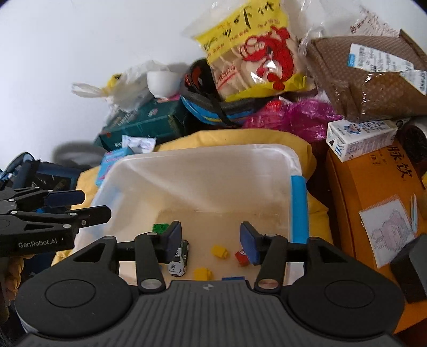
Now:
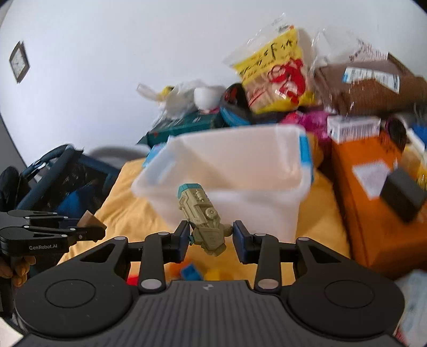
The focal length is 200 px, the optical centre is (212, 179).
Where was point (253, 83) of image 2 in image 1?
[221, 60]
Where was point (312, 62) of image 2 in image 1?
[303, 34]
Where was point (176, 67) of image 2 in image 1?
[125, 46]
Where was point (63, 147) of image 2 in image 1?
[22, 156]
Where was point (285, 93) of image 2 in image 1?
[265, 75]
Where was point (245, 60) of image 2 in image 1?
[210, 29]
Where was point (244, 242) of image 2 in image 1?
on the gripper
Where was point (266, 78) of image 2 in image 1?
[238, 54]
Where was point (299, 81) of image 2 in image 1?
[284, 60]
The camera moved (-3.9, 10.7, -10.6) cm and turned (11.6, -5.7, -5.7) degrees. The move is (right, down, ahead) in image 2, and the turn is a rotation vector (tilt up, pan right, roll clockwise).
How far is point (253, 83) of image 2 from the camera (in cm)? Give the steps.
In image 1: (221, 60)
Lens distortion: too large to triangulate
Depth by eye: about 53.0 cm
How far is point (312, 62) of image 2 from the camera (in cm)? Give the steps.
In image 1: (303, 34)
Lens distortion: too large to triangulate
Depth by eye: about 41.0 cm
